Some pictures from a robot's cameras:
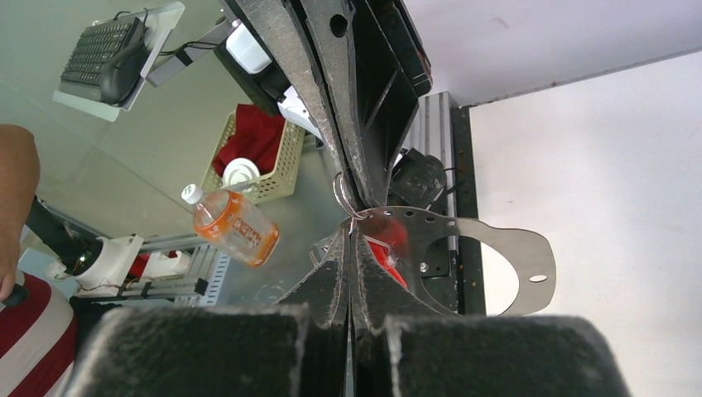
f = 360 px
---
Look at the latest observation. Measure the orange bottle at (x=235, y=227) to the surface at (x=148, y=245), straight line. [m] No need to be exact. Around 0.42 m
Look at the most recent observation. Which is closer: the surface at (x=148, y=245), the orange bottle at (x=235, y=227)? The orange bottle at (x=235, y=227)
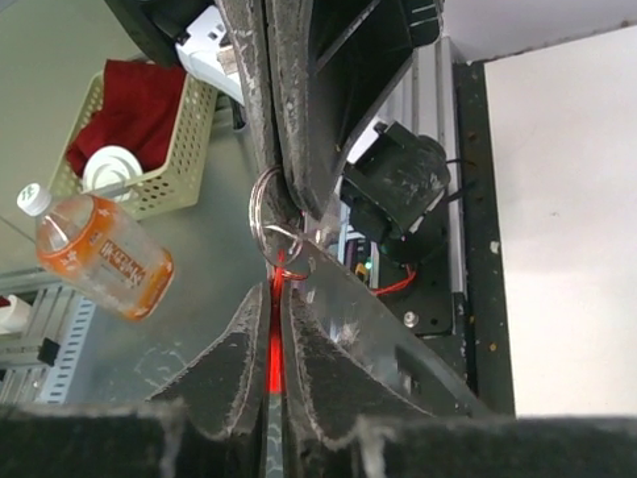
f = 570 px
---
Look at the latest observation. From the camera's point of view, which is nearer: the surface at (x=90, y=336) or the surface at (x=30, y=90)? The surface at (x=90, y=336)
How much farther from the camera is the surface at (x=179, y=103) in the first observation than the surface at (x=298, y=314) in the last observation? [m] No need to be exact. 1.16 m
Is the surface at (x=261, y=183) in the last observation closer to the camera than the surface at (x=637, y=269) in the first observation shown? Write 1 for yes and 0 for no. 1
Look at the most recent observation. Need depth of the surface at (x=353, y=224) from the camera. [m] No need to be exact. Around 0.50 m
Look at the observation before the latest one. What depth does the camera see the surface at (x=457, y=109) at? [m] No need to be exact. Around 0.72 m
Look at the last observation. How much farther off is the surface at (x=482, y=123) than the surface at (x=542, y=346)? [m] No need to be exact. Around 0.17 m
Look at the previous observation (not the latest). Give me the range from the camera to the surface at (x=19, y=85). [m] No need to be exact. Around 1.17 m
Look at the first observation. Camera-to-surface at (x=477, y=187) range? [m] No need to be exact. Around 0.59 m
